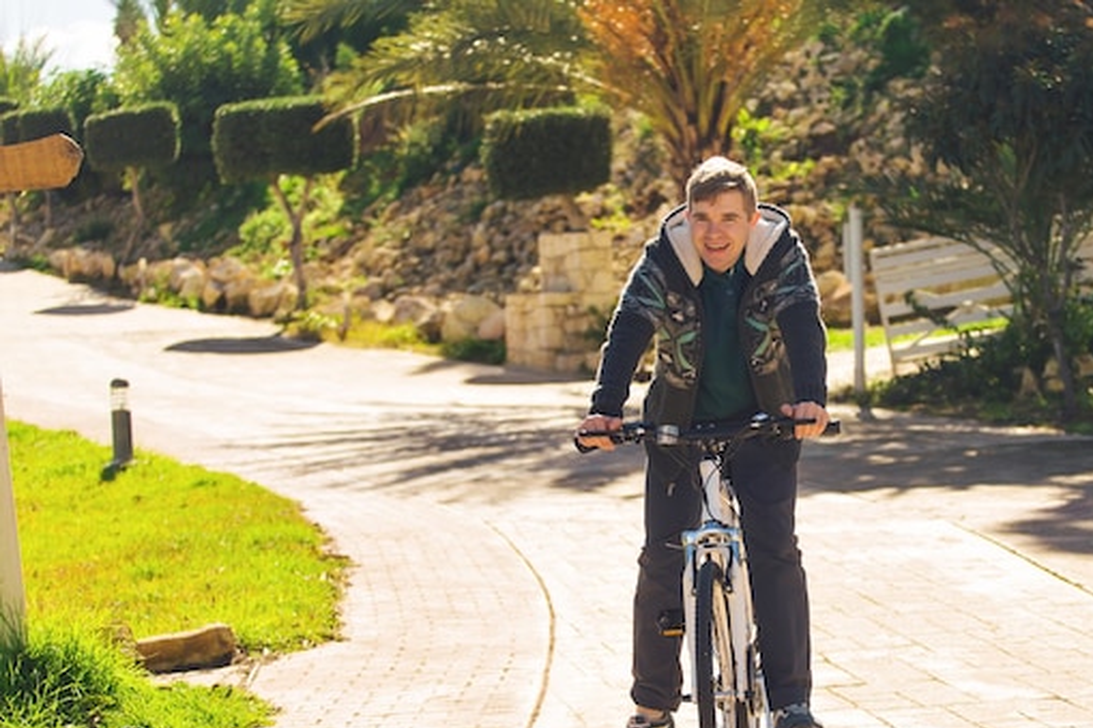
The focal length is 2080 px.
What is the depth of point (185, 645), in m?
7.965
